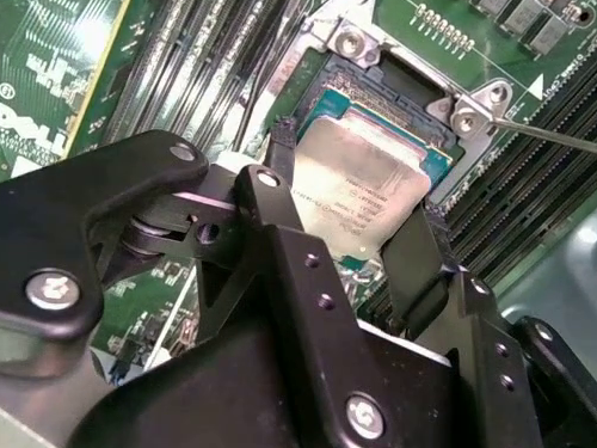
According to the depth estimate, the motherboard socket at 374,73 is 149 millimeters from the camera.
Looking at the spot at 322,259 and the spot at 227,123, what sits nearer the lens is the spot at 322,259.
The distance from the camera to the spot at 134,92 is 154 millimeters.
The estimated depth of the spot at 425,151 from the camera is 147 millimeters.
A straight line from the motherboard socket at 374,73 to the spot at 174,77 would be 63 millimeters long.
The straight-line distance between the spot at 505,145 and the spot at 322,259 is 107 millimeters.
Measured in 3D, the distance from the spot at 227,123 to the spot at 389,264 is 71 millimeters.
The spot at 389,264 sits 150 millimeters from the camera.
